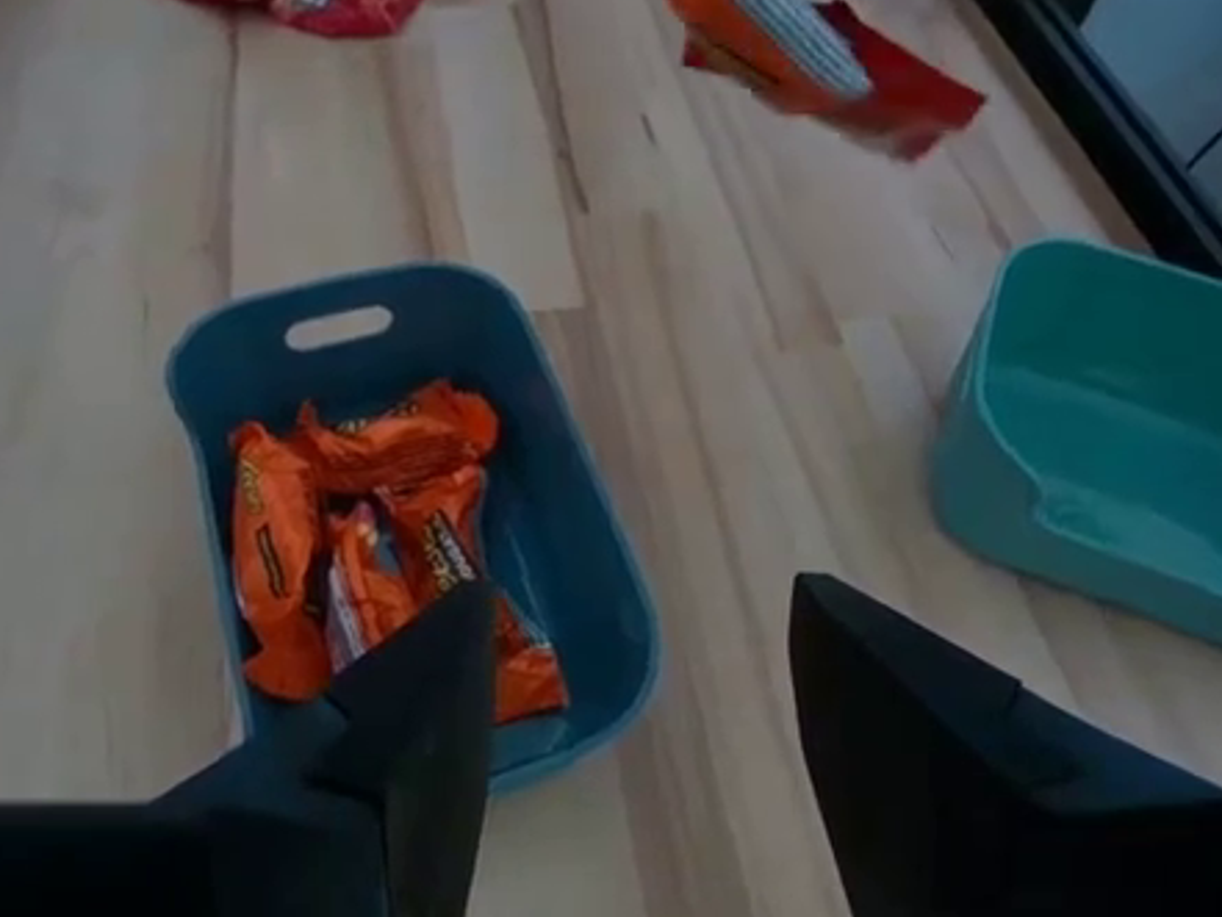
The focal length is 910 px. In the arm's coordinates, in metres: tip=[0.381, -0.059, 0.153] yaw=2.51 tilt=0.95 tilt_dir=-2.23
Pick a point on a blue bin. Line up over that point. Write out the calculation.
Blue bin: pixel (458, 339)
Going straight down, the gripper lands at: (555, 860)
Error right in the image ≈ -0.032 m
Error up in the image ≈ 0.151 m
Image right, in the arm's axes = (cos(yaw), sin(yaw)) = (cos(2.51), sin(2.51)) = (-0.807, 0.590)
Image up, in the arm's axes = (-sin(yaw), cos(yaw)) = (-0.590, -0.807)
Move = error right · image right + error up · image up = -0.032 · (-0.807, 0.590) + 0.151 · (-0.590, -0.807) = (-0.063, -0.141) m
Target = tip + move = (0.381, -0.059) + (-0.063, -0.141) = (0.318, -0.200) m
Length of the move = √((-0.063)² + (-0.141)²) = 0.154 m
Lined up before moving (within 0.02 m)? 0.154 ≥ 0.02, so no
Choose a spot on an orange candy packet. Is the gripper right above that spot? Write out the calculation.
Orange candy packet: pixel (272, 472)
Going straight down, the gripper lands at: (555, 860)
Error right in the image ≈ -0.080 m
Error up in the image ≈ 0.091 m
Image right, in the arm's axes = (cos(yaw), sin(yaw)) = (cos(2.51), sin(2.51)) = (-0.807, 0.590)
Image up, in the arm's axes = (-sin(yaw), cos(yaw)) = (-0.590, -0.807)
Move = error right · image right + error up · image up = -0.080 · (-0.807, 0.590) + 0.091 · (-0.590, -0.807) = (0.011, -0.121) m
Target = tip + move = (0.381, -0.059) + (0.011, -0.121) = (0.392, -0.180) m
Length of the move = √(0.011² + (-0.121)²) = 0.121 m
Lined up (within 0.02 m)? 0.121 ≥ 0.02, so no
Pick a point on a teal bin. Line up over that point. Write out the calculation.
Teal bin: pixel (1173, 466)
Going straight down, the gripper lands at: (555, 860)
Error right in the image ≈ 0.225 m
Error up in the image ≈ 0.133 m
Image right, in the arm's axes = (cos(yaw), sin(yaw)) = (cos(2.51), sin(2.51)) = (-0.807, 0.590)
Image up, in the arm's axes = (-sin(yaw), cos(yaw)) = (-0.590, -0.807)
Move = error right · image right + error up · image up = 0.225 · (-0.807, 0.590) + 0.133 · (-0.590, -0.807) = (-0.260, 0.025) m
Target = tip + move = (0.381, -0.059) + (-0.260, 0.025) = (0.121, -0.034) m
Length of the move = √((-0.260)² + 0.025²) = 0.261 m
Lined up before moving (within 0.02 m)? 0.261 ≥ 0.02, so no
